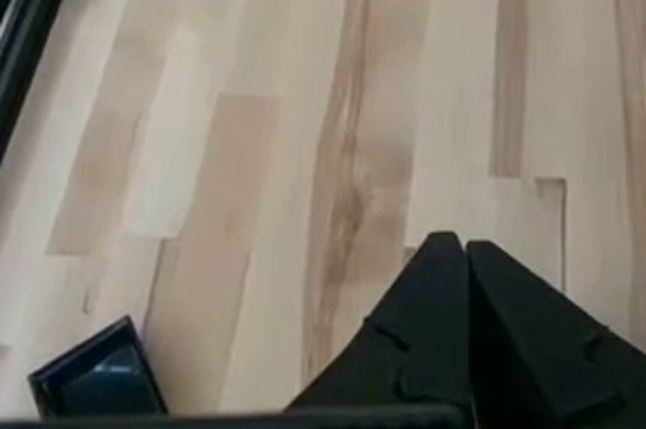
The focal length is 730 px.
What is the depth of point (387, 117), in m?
0.44
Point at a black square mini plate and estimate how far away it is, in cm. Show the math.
Location: (95, 383)
Opposite edges: (39, 408), (145, 365)
Size in the image = √((145 − 39)² + (408 − 365)²) = 114 px
Actual size ≈ 5.9 cm
Distance from the camera = focal length × actual size / size in the image = 730 × 5.9 / 114 = 37.8 cm
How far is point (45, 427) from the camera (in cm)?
3.6
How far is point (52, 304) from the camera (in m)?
0.42
